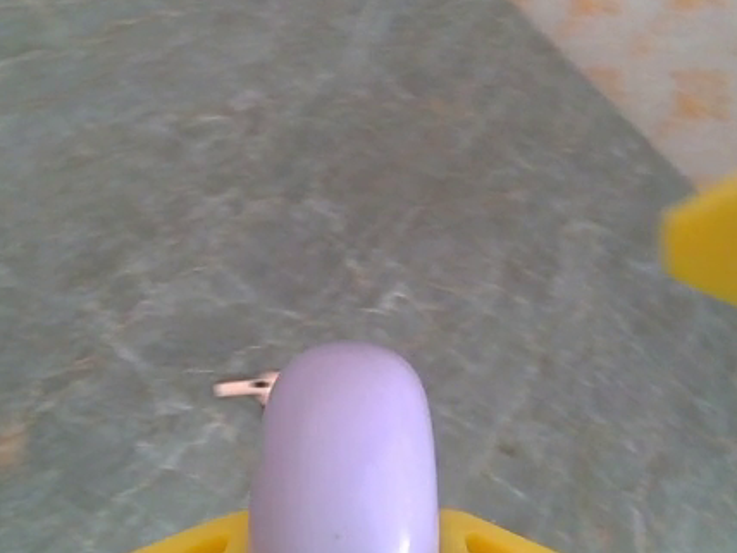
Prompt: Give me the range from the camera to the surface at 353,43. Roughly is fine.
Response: Approximately 20 in.

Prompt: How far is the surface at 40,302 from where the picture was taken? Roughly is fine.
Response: Approximately 11 in.

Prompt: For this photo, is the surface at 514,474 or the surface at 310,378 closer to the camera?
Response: The surface at 310,378.

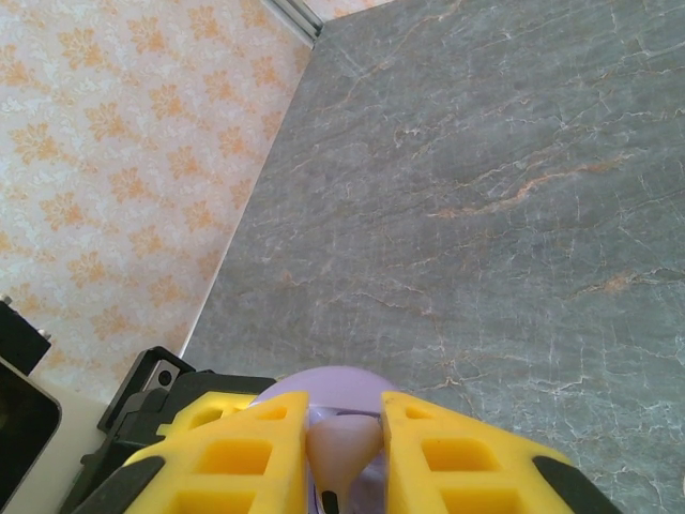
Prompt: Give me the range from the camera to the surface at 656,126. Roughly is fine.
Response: Approximately 13 in.

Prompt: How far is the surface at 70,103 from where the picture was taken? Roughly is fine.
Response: Approximately 23 in.

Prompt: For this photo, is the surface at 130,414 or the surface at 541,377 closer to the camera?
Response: The surface at 130,414.

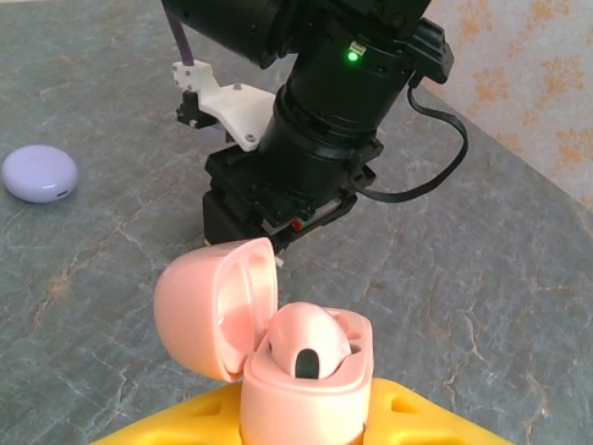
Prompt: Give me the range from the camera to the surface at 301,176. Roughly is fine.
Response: Approximately 11 in.

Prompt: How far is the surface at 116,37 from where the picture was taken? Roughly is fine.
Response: Approximately 21 in.

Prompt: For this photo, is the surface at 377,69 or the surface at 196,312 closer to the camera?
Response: The surface at 196,312.

